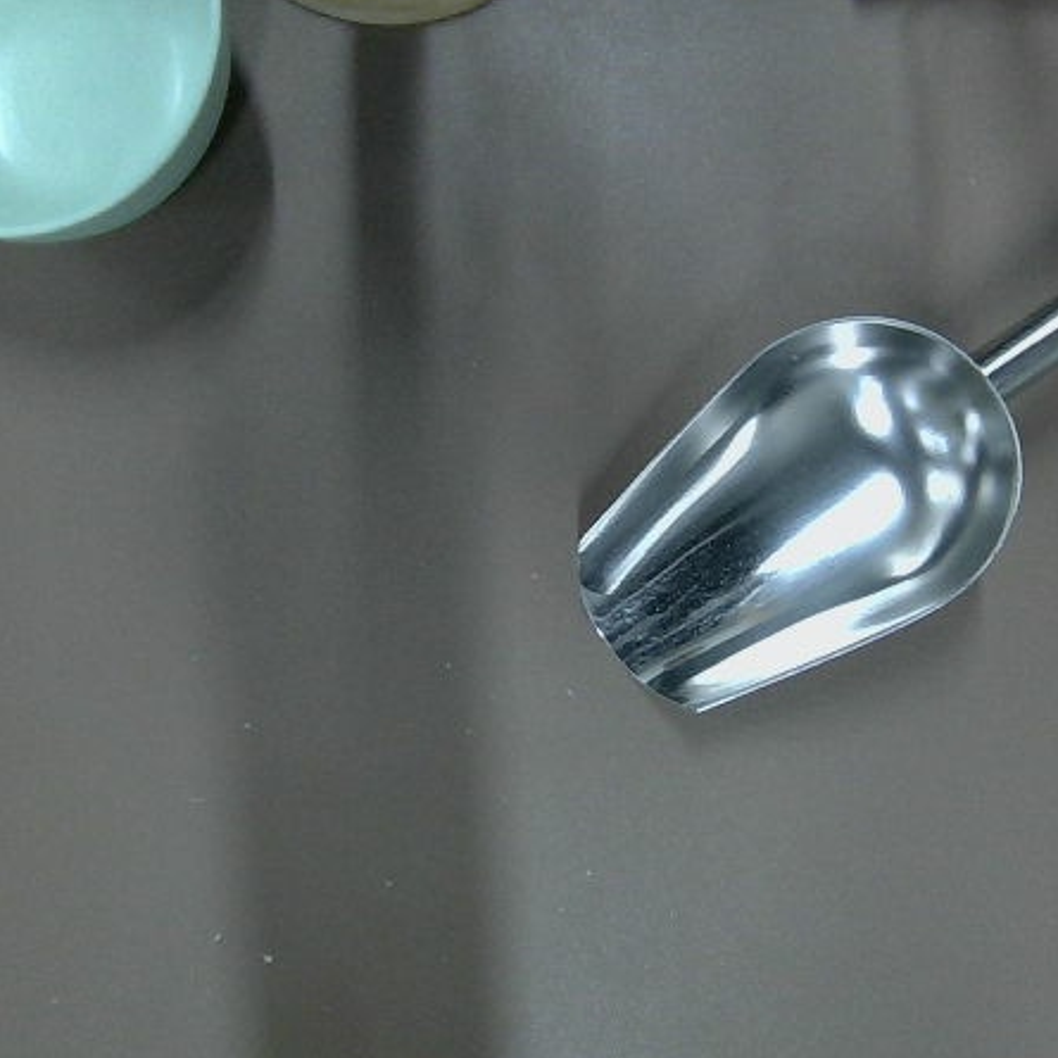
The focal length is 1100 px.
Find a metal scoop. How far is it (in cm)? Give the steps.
Location: (809, 509)
Edges: (886, 318), (994, 554)
Apparent size = sqrt((994 - 886)^2 + (554 - 318)^2) = 260 px
Physical size: about 8.0 cm
Depth = focal length * physical size / apparent size = 1100 * 8.0 / 260 = 33.8 cm
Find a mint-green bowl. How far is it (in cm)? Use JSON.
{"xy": [10, 101], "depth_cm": 38.2}
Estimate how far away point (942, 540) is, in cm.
34.6
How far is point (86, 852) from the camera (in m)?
0.392
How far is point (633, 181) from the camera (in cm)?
38.2
